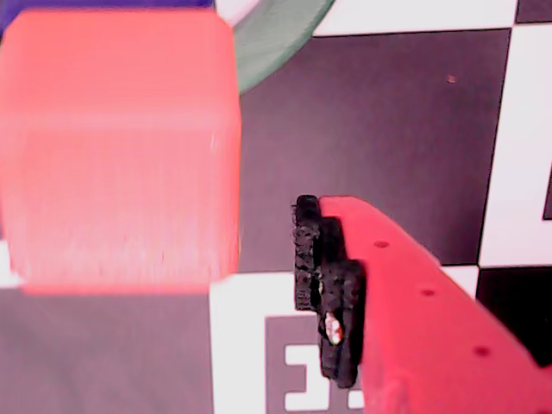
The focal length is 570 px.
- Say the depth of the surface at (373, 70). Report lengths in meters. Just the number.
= 0.117
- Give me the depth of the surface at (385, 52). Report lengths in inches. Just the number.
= 4.5
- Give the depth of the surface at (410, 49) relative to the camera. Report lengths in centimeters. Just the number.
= 11.5
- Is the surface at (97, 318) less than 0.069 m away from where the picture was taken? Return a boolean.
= False
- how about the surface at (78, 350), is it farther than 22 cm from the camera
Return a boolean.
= False
